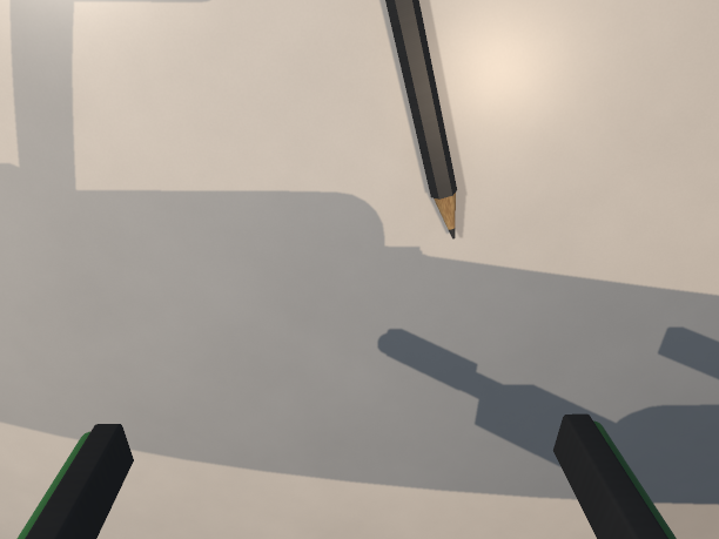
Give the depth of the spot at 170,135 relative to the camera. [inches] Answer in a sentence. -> The camera sees the spot at 170,135 at a depth of 7.1 inches.
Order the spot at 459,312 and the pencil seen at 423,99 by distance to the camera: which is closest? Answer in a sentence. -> Measured from the camera, the closer of the spot at 459,312 and the pencil seen at 423,99 is the pencil seen at 423,99.
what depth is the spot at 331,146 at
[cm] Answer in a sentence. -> Looking through the camera, the spot at 331,146 is about 18.2 centimeters away.
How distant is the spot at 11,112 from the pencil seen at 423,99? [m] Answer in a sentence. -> distance from the pencil seen at 423,99 to the spot at 11,112 is roughly 0.159 meters
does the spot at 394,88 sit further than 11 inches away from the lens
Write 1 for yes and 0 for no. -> 0
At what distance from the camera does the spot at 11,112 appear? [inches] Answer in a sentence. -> In this image, the depth of the spot at 11,112 is roughly 6.9 inches.
